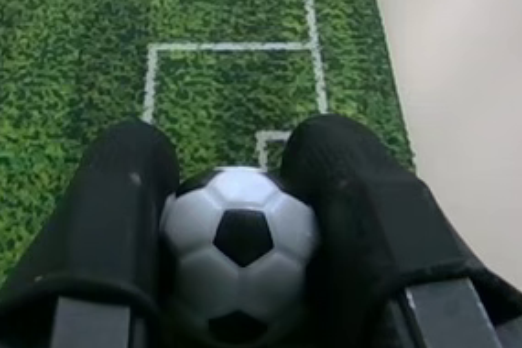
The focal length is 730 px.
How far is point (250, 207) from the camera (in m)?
0.079
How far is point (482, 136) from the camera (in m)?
0.118
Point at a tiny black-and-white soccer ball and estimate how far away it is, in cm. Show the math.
Position in the image: (239, 251)
Edge pixels: (239, 167), (239, 347)
Size in pixels = 347 - 167 = 180 px
Real size ≈ 2.0 cm
Depth = focal length × real size / size in pixels = 730 × 2.0 / 180 = 8.1 cm
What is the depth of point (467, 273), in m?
0.064
